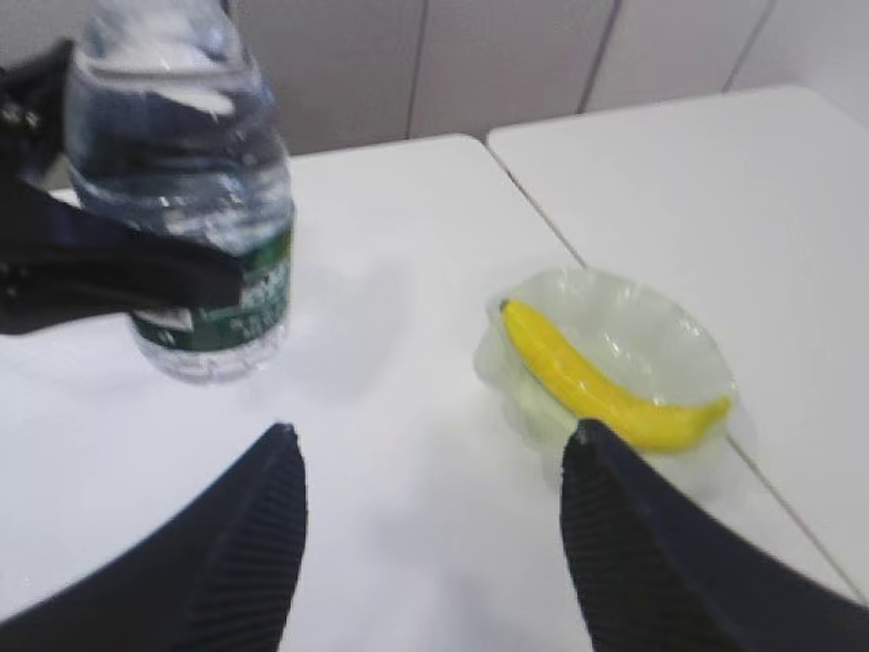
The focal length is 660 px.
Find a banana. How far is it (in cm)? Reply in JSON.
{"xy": [649, 427], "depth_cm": 52.7}
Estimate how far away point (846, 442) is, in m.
0.594
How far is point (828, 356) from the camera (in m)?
0.665
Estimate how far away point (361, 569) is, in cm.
46.6
